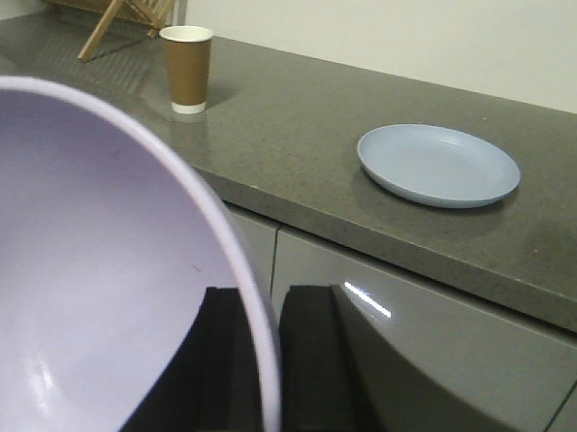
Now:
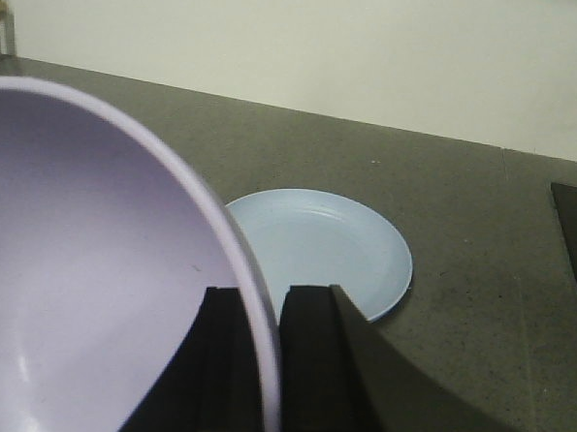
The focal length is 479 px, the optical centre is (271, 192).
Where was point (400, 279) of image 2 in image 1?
[509, 184]
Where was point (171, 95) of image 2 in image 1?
[310, 63]
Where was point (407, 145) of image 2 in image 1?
[513, 110]
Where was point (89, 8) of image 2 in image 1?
out of view
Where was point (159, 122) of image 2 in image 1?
[306, 80]
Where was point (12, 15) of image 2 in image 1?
out of view
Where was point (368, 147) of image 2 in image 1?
[480, 109]
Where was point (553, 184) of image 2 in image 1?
out of view
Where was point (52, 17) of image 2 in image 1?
out of view
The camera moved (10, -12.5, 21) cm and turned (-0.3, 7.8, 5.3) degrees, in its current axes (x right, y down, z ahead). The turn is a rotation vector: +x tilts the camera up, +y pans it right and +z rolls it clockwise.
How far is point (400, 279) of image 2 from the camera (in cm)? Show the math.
In image 1: (509, 184)
Lens distortion: small
Without the rotation = (509, 184) rotated by (0.3, -7.8, -5.3) degrees = (431, 164)
Parallax in y = 164 - 279 = -115 px
Pixels from centre = 164 - 192 = -28 px
Depth = (focal length × move down - pixels from centre × move ahead) / parallax = (479 × (-12.5) - (-28) × 21) / (-115) = (-5987.5 - (-588)) / (-115) = -5399.5 / (-115) = 47.0 cm
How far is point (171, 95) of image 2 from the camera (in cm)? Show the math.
In image 1: (310, 63)
Lens distortion: small
Without the rotation = (310, 63) rotated by (0.3, -7.8, -5.3) degrees = (233, 60)
Parallax in x = 233 - 171 = 62 px
Pixels from centre = 233 - 271 = -38 px
Depth = (focal length × move right - pixels from centre × move ahead) / parallax = (479 × 10 - (-38) × 21) / 62 = (4790 - (-798)) / 62 = 5588 / 62 = 90.1 cm
